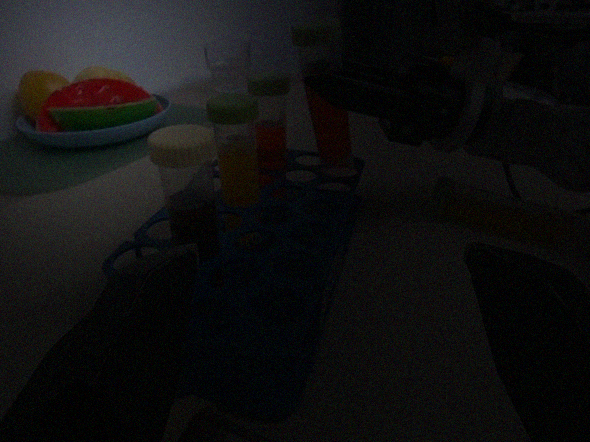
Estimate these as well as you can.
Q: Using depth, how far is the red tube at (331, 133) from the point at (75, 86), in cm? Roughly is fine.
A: My estimate is 40 cm.
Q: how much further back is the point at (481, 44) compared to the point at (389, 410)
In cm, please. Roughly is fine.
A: By about 9 cm.
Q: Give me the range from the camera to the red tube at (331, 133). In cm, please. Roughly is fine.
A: Depth: 34 cm.
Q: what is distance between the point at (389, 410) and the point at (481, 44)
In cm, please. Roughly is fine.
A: That's roughly 26 cm.
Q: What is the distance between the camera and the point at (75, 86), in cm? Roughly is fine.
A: I'd say 56 cm.
